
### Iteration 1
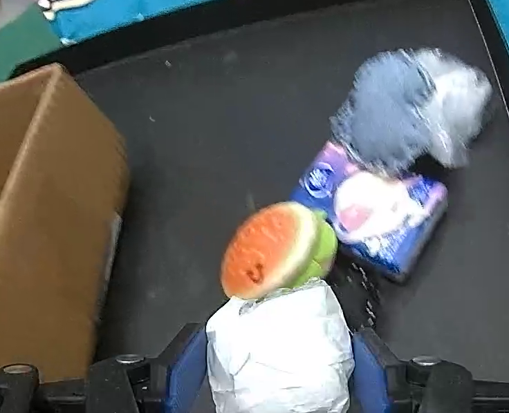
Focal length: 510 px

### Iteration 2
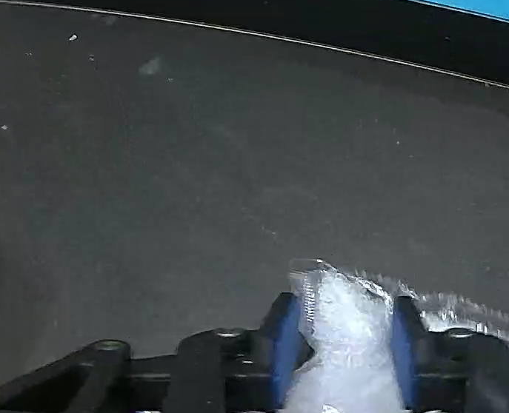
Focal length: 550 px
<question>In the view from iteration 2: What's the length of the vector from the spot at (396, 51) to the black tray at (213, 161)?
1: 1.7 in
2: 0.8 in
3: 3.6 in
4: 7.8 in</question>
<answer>3</answer>
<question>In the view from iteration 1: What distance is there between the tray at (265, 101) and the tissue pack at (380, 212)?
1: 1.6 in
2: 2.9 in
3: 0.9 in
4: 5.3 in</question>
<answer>4</answer>
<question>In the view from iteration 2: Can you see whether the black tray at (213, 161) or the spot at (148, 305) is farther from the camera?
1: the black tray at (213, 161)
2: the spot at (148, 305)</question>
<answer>1</answer>
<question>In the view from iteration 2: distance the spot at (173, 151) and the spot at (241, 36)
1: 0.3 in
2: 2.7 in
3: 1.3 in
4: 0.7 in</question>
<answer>2</answer>
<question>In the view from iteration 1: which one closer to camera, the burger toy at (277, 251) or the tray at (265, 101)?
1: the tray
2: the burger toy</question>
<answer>2</answer>
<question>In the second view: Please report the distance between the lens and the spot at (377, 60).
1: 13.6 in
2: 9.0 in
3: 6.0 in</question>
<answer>2</answer>
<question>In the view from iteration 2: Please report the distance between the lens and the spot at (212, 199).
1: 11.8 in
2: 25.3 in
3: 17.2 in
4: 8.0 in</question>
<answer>4</answer>
